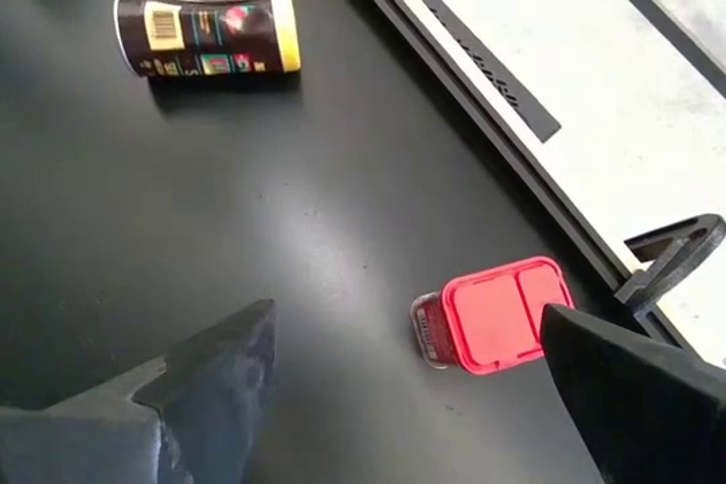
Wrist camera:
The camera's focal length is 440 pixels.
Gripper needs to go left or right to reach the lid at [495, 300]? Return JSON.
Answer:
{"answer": "right"}
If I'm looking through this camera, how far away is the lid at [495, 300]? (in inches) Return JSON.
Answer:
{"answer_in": 8.4}
